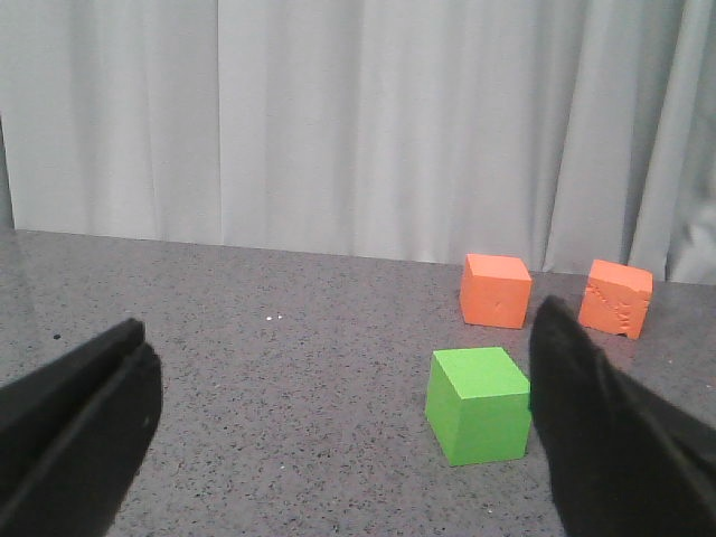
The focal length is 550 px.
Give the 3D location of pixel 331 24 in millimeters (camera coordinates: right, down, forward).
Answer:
(-33, -264, 663)

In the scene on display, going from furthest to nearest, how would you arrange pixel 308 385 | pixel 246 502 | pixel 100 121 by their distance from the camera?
1. pixel 100 121
2. pixel 308 385
3. pixel 246 502

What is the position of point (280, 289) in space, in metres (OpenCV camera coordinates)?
(-0.094, 0.055, 0.656)

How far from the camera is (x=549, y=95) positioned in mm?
676

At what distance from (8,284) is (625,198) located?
74.5 centimetres

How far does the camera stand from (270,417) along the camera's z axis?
1.469ft

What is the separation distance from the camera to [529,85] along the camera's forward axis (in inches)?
26.48

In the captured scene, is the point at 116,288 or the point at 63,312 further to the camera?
the point at 116,288

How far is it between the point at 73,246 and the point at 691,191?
81.1cm

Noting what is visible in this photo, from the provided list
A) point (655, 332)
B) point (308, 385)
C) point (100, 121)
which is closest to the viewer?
point (308, 385)

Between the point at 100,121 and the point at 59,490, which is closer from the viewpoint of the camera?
the point at 59,490

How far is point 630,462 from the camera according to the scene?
2.92 inches

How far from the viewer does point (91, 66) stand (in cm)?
69.2

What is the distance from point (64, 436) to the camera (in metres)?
0.071

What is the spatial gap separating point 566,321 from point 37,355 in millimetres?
535

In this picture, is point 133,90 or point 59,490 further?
point 133,90

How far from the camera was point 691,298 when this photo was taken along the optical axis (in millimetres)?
705

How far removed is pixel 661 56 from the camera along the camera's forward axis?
0.645 m

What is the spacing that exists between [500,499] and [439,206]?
1.354ft

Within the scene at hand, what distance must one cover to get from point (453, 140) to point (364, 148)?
0.115 metres

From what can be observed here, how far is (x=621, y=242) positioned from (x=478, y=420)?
0.437 metres

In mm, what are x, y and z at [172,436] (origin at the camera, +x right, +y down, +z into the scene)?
(-142, 147, 421)

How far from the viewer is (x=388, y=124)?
699 mm
